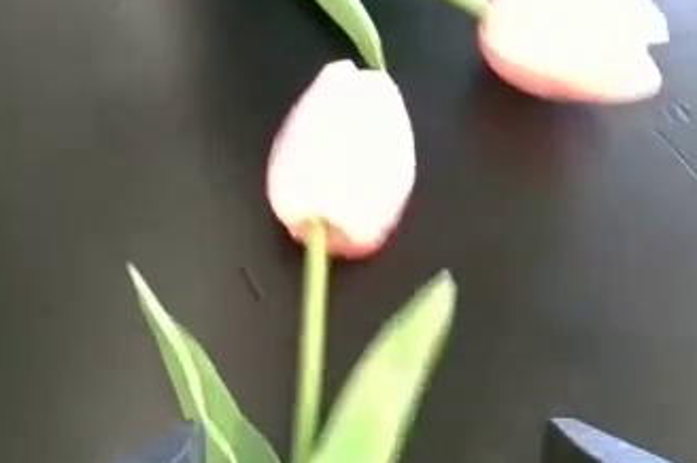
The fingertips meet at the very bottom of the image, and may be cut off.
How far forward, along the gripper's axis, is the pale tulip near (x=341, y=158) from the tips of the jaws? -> 0.071 metres
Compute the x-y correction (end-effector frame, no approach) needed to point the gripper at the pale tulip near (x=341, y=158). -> left by 0.007 metres, up by 0.038 metres
